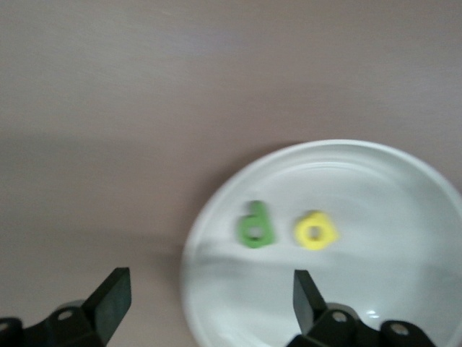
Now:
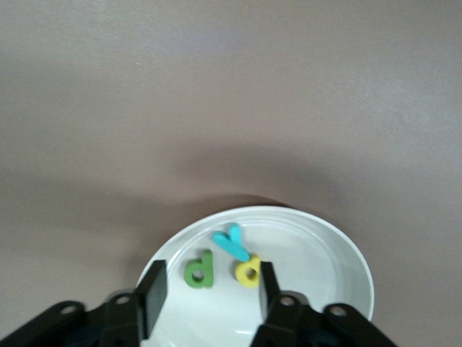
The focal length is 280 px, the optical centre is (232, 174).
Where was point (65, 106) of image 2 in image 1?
[96, 71]
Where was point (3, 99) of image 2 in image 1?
[39, 74]
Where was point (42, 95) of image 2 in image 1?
[74, 64]
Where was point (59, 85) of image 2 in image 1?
[89, 50]
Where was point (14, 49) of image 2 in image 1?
[46, 21]
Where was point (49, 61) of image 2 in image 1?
[78, 27]
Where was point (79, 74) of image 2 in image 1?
[107, 35]
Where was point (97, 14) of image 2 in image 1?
out of view
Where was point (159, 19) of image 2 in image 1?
out of view
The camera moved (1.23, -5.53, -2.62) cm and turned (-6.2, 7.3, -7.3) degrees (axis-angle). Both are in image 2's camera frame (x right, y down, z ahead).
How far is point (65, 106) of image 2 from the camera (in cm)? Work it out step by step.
In image 1: (96, 71)
Lens distortion: small
Corrected for the turn = (96, 71) rotated by (6.2, -7.3, 7.3) degrees = (58, 4)
Shift in y = 4 - 106 = -102 px
Pixels from centre = 4 - 174 = -170 px
Depth = (focal length * move down - pixels from centre * move ahead) / shift = (280 * (-5.53) - (-170) * (-2.62)) / (-102) = (-1548.4 - 445.4) / (-102) = -1993.8 / (-102) = 19.5 cm
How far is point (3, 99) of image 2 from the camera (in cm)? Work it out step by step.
In image 1: (39, 74)
Lens distortion: small
Corrected for the turn = (39, 74) rotated by (6.2, -7.3, 7.3) degrees = (-13, -5)
Shift in y = -5 - 99 = -104 px
Pixels from centre = -5 - 174 = -179 px
Depth = (focal length * move down - pixels from centre * move ahead) / shift = (280 * (-5.53) - (-179) * (-2.62)) / (-104) = (-1548.4 - 468.98) / (-104) = -2017.38 / (-104) = 19.4 cm
